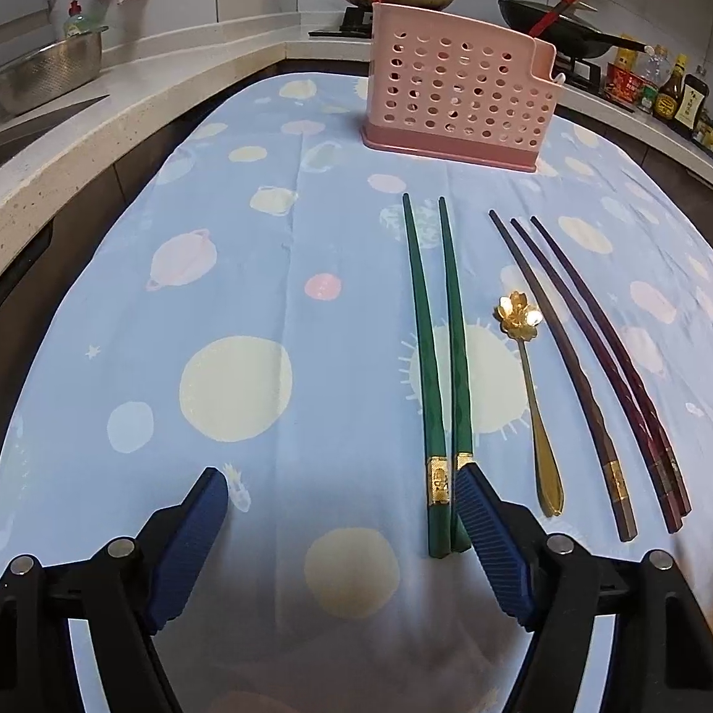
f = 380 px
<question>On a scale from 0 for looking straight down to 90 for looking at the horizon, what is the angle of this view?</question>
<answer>roughly 36°</answer>
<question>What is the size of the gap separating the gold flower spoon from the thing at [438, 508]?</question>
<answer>roughly 37 millimetres</answer>
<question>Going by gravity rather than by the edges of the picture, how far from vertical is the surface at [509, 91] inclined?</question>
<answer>roughly 2°</answer>
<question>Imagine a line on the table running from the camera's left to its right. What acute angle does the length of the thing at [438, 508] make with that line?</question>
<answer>roughly 89°</answer>
